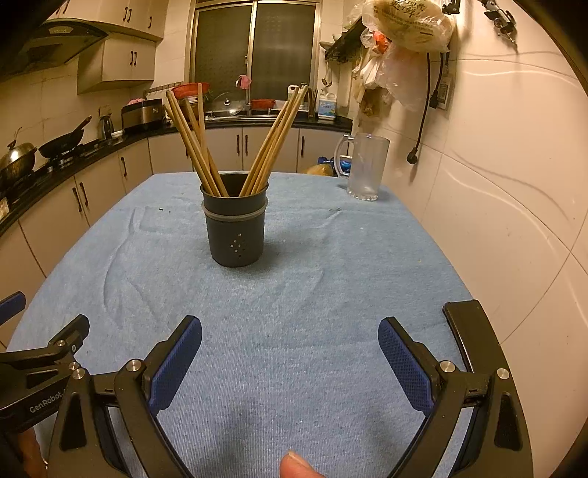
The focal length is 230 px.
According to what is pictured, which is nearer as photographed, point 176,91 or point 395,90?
point 395,90

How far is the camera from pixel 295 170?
1.461 m

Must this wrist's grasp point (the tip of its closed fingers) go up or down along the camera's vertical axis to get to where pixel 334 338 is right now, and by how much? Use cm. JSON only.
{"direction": "down", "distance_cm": 4.8}

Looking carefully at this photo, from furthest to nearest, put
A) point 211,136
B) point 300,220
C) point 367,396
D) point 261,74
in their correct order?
point 261,74 > point 211,136 > point 300,220 > point 367,396

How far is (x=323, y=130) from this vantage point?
1.288 m

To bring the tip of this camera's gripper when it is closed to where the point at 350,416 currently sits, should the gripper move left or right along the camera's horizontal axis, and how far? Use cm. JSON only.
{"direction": "right", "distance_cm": 5.0}

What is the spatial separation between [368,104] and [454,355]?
1060 mm

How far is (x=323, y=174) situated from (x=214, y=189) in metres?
0.729

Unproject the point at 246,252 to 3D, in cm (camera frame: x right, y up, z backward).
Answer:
(-5.4, 0.3, -27.8)

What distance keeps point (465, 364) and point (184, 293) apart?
0.340 meters

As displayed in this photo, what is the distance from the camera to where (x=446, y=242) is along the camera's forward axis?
1.602 feet

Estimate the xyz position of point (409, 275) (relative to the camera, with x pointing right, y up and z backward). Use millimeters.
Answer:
(175, -32, -296)

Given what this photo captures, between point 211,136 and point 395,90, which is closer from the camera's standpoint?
point 395,90

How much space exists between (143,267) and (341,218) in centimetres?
34.3

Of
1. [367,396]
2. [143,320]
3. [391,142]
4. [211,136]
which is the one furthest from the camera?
[211,136]

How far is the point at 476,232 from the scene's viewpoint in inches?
14.86

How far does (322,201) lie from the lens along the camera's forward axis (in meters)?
0.465

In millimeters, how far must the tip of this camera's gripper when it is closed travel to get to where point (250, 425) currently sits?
105

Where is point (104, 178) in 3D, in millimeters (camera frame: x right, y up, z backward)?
(-1011, 416, -873)

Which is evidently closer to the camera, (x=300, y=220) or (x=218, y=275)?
(x=218, y=275)

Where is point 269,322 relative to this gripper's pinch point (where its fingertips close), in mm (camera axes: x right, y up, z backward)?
(-22, -34, -96)

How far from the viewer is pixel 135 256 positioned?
0.285m

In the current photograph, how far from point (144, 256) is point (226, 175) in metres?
0.171

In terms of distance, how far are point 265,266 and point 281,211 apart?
15.4 cm

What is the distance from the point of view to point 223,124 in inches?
48.93

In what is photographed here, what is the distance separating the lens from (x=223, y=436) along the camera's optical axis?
0.422 feet

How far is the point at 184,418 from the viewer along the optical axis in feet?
0.441
